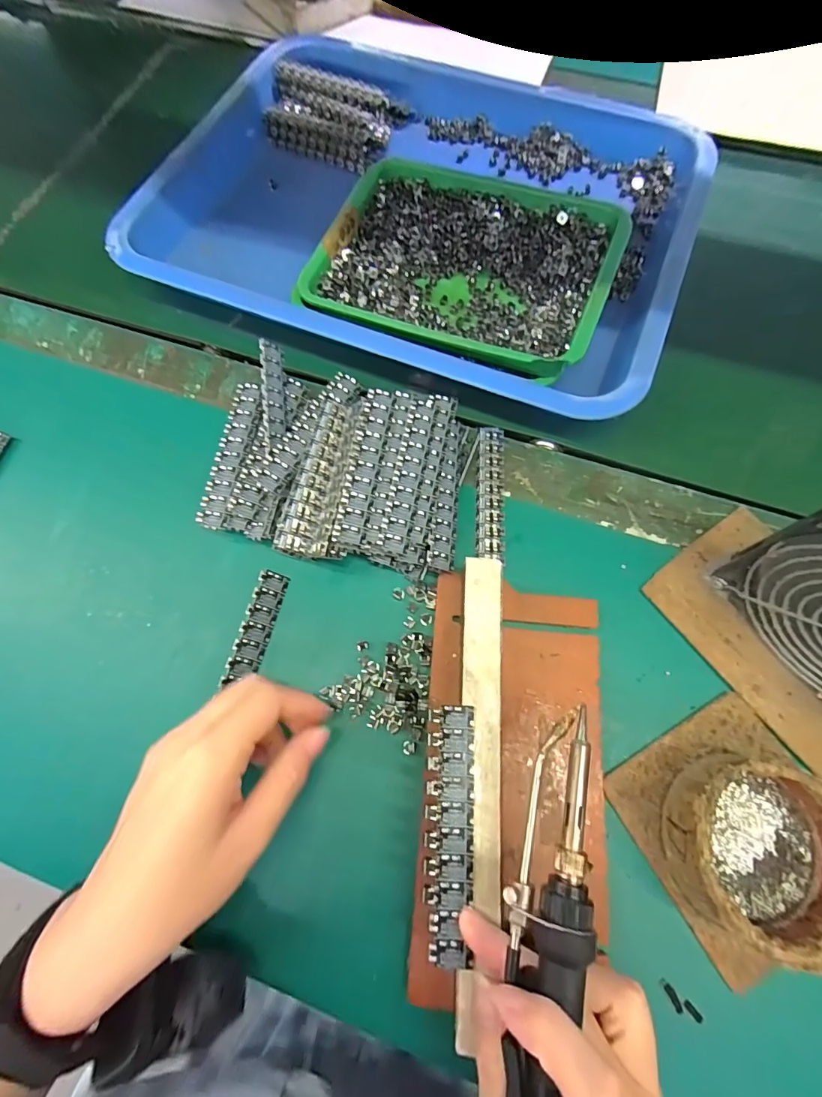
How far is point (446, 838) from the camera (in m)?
0.222
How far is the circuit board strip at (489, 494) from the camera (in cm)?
32.6
